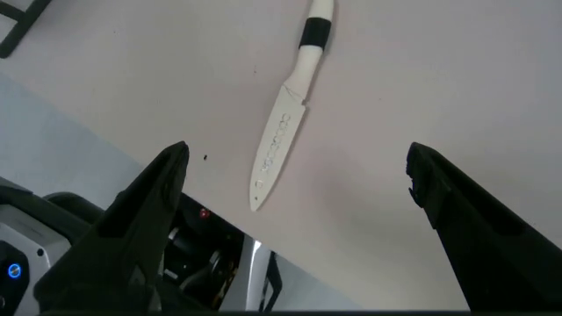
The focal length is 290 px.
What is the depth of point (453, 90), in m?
0.23
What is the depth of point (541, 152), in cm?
21.9
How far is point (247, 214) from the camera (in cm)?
25.5
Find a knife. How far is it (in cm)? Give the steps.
Pixel: (287, 112)
Endpoints: (276, 99), (305, 110)
Span in pixels = √((305 − 276)² + (110 − 99)²) = 31 px
Real span ≈ 2.6 cm
Depth = focal length × real span ÷ span in pixels = 290 × 2.6 ÷ 31 = 24.3 cm
